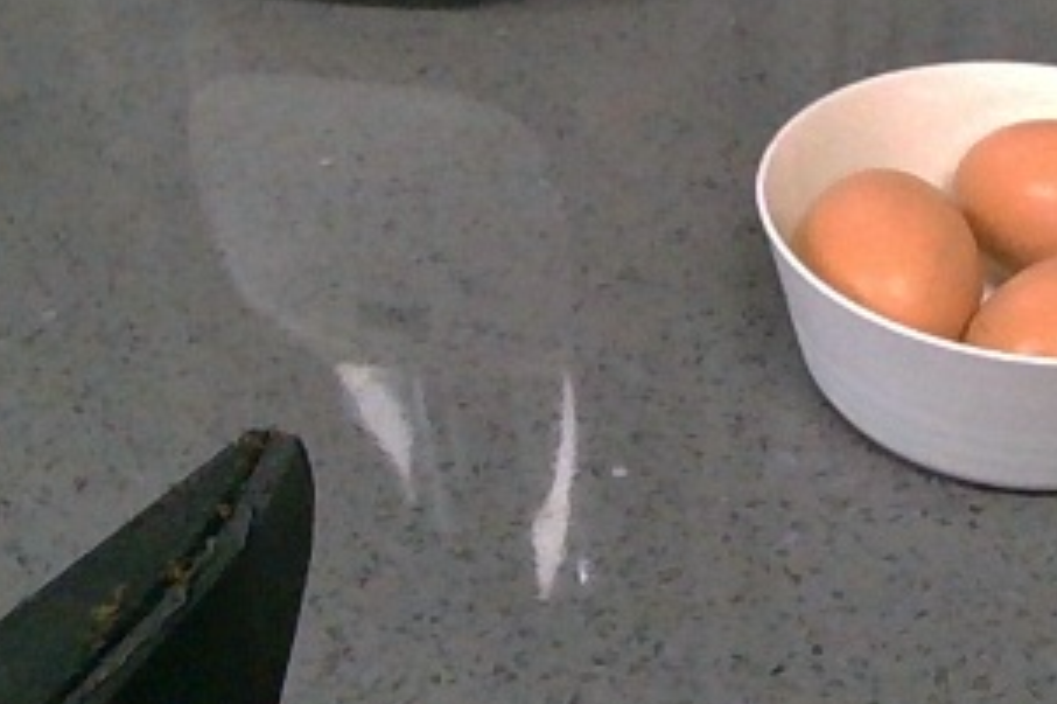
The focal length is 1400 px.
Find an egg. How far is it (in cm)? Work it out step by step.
Location: (887, 236)
Opposite edges: (814, 203), (980, 286)
Span in pixels = sqrt((980 - 814)^2 + (286 - 203)^2) = 186 px
Actual span ≈ 4.1 cm
Depth = focal length * actual span / span in pixels = 1400 * 4.1 / 186 = 30.9 cm
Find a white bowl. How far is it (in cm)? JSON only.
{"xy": [988, 418], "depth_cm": 27.0}
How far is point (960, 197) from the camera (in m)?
0.34
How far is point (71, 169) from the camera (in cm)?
40.1
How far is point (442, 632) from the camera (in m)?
0.26
